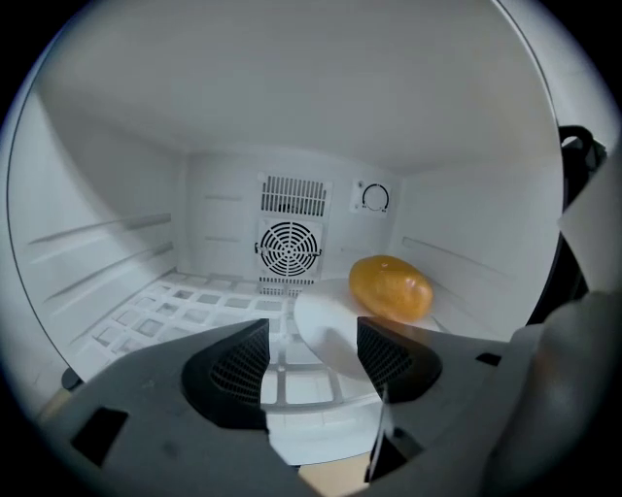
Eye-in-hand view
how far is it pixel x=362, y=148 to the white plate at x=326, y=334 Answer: 0.195 m
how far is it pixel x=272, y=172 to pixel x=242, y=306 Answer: 0.160 m
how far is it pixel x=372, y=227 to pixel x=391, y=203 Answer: 0.047 m
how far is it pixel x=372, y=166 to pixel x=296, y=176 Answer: 0.106 m
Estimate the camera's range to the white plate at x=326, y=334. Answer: 0.113 m
